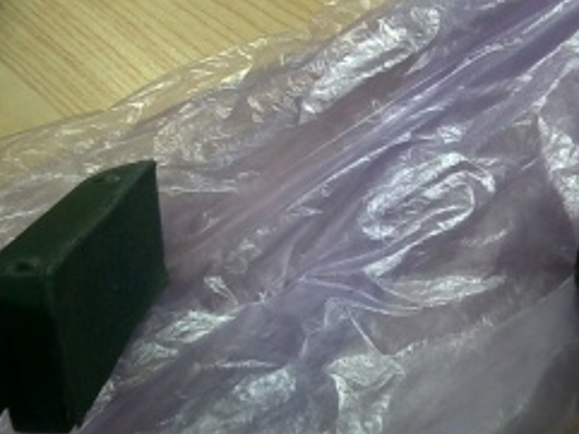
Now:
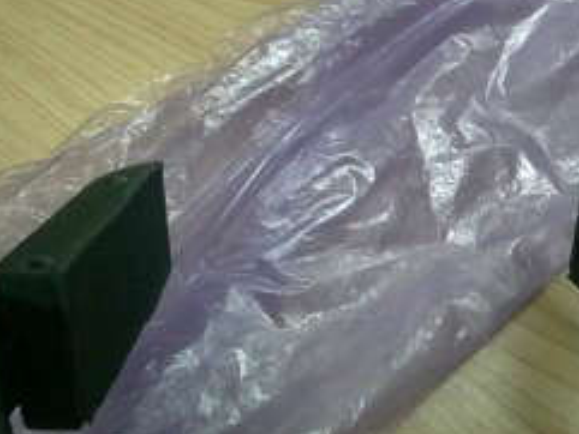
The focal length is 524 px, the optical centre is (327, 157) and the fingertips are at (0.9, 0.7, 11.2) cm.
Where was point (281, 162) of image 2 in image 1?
[386, 160]
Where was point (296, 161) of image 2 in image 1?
[404, 161]
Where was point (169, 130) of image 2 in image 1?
[259, 106]
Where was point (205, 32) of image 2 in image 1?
out of view
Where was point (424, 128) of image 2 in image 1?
[549, 135]
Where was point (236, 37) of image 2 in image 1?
[340, 7]
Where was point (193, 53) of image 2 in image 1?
[303, 20]
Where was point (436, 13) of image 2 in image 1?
[564, 2]
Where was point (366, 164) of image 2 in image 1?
[484, 171]
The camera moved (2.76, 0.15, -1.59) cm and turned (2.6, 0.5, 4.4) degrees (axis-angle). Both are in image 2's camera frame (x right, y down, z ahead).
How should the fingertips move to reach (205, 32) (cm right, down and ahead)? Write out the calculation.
Same point in image 1: out of view, so can't triangulate
Depth ≈ 15.3 cm
Right of the camera = (x − centre x) × depth / focal length = (205 − 327) × 15.3 / 524 = -3.6 cm
Down from the camera = (y − centre y) × depth / focal length = (32 − 157) × 15.3 / 524 = -3.6 cm
From the fingertips = (right, down, depth) − fingertips = (-3.6, -3.6, 15.3) − (0.9, 0.7, 11.2) = (-4.5, -4.3, 4.1) cm
Is that point where the fingertips would close? no
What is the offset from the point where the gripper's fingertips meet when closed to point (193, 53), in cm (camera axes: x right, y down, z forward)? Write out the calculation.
Same point in image 1: (303, 20)
Lens distortion: small
With the camera's turn undone = (303, 20) rotated by (-2.6, -0.5, -4.4) degrees = (289, 47)
Shift in x = 289 − 193 = 96 px
Pixels from centre = 289 − 327 = -38 px
Depth = (focal length × move right − pixels from centre × move ahead) / shift = (524 × 2.76 − (-38) × (-1.59)) / 96 = (1446.24 − 60.42) / 96 = 1385.82 / 96 = 14.4 cm
Right of the camera = (x − centre x) × depth / focal length = (193 − 327) × 14.4 / 524 = -3.7 cm
Down from the camera = (y − centre y) × depth / focal length = (53 − 157) × 14.4 / 524 = -2.9 cm
From the fingertips = (right, down, depth) − fingertips = (-3.7, -2.9, 14.4) − (0.9, 0.7, 11.2) = (-4.6, -3.6, 3.2) cm
Is that point where the fingertips would close? no
